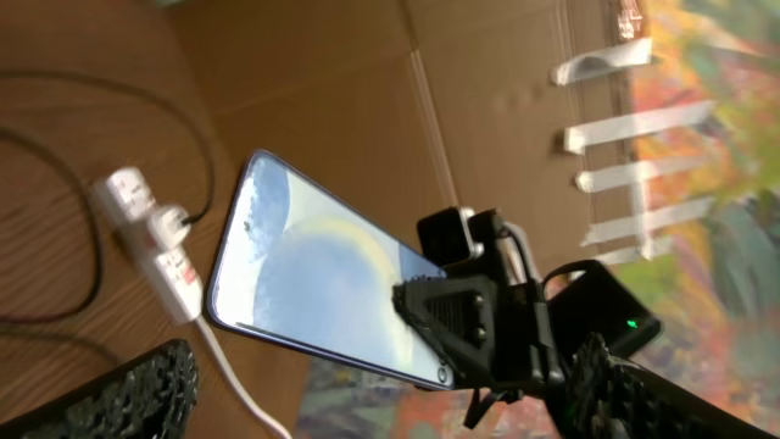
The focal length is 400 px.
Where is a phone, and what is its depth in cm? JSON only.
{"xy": [310, 268], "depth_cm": 16.5}
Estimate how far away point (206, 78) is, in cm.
80.7
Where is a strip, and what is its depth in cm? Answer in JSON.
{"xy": [640, 123], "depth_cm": 86.3}
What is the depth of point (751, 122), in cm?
87.8
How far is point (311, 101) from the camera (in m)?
0.826
